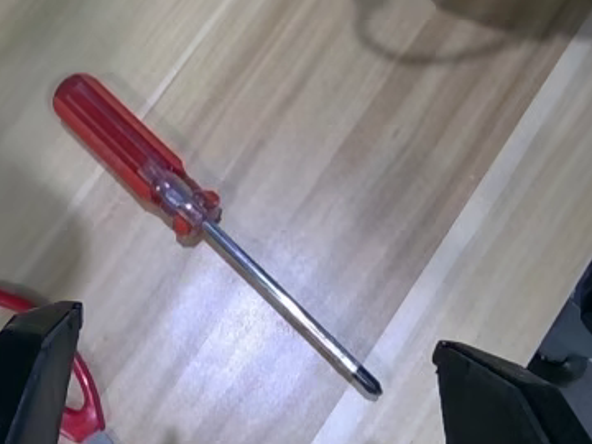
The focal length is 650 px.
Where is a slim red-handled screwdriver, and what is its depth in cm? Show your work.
Pixel: (117, 137)
Edges: (62, 83), (380, 393)
Span in pixels = sqrt((380 - 62)**2 + (393 - 83)**2) = 444 px
Actual span ~ 18.3 cm
Distance = focal length * actual span / span in pixels = 650 * 18.3 / 444 = 26.8 cm
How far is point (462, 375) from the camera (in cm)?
11.5
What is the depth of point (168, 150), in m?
0.27
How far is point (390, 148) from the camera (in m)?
0.26
